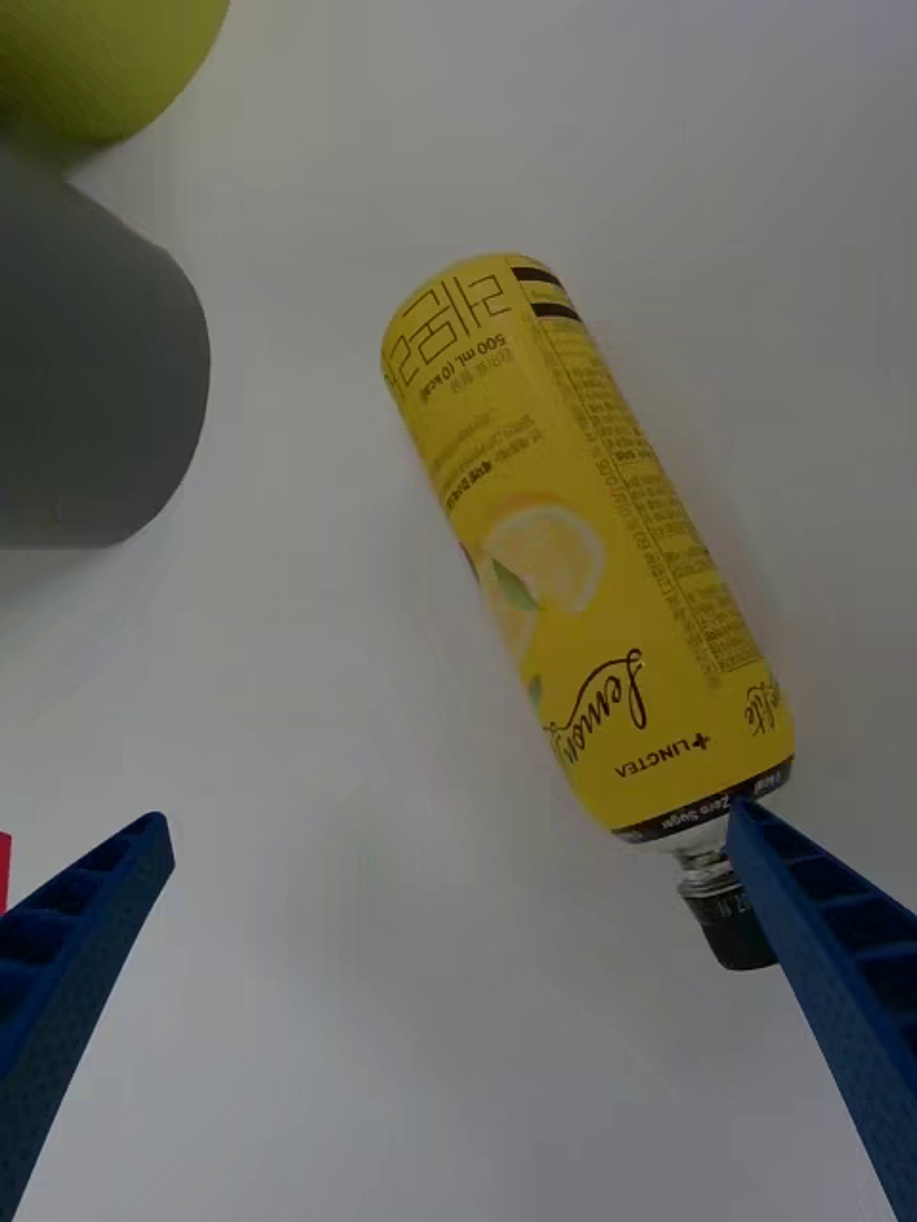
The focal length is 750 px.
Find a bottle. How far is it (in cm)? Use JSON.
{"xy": [625, 642], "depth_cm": 18.6}
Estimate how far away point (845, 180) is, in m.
0.21
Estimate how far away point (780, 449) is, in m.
0.22
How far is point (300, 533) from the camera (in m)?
0.32
